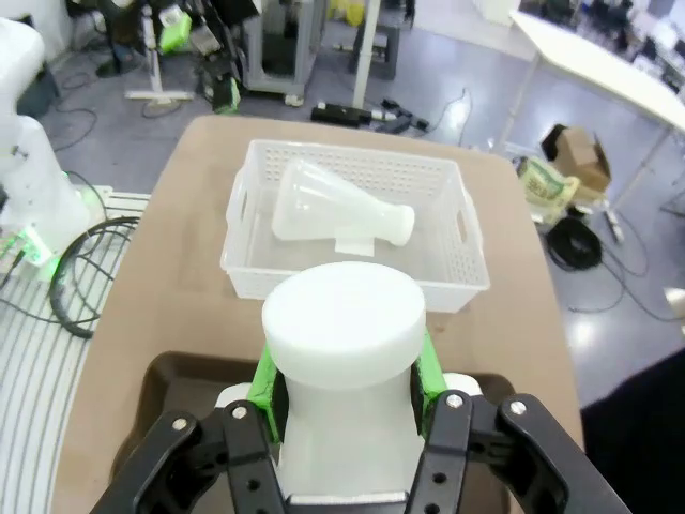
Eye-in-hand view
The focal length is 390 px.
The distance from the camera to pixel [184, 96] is 80.4 in.
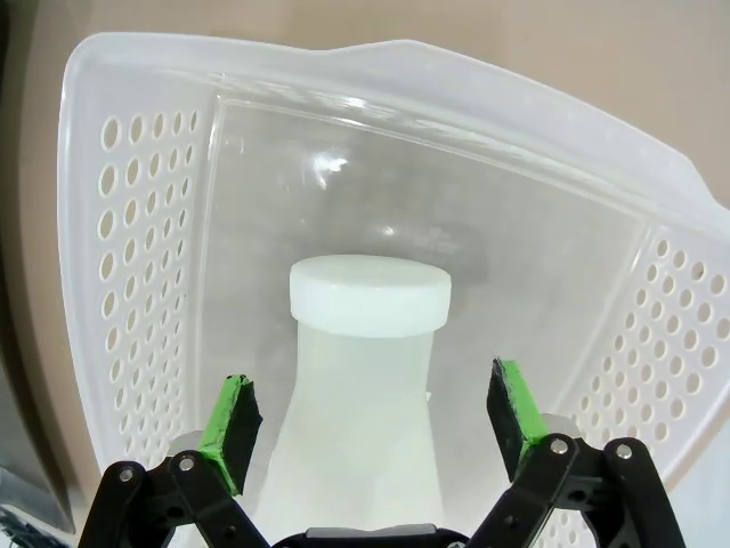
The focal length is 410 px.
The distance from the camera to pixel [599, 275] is 6.5 in.
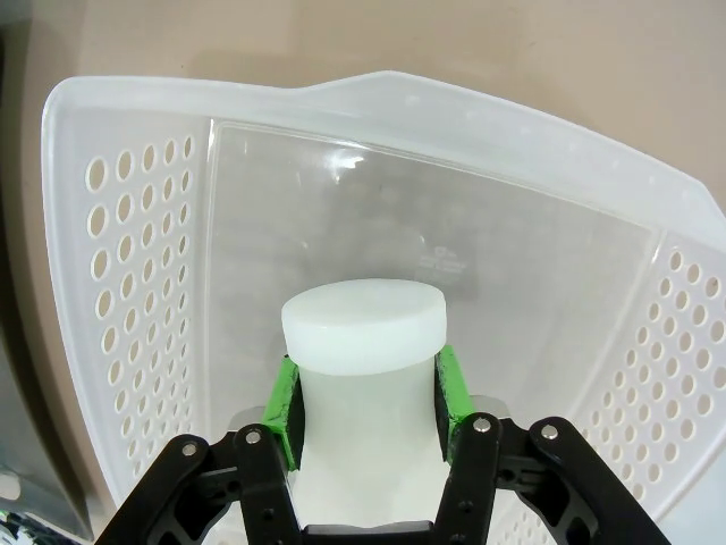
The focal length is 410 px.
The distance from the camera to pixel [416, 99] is 2.4 in.
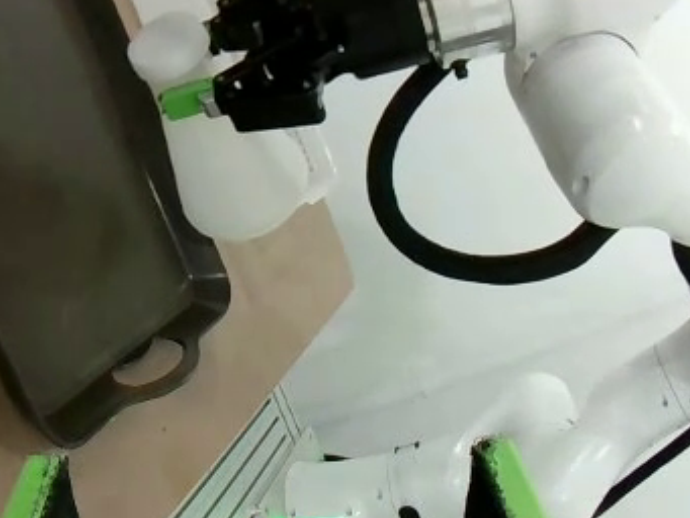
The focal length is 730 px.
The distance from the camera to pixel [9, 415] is 14.7 in.
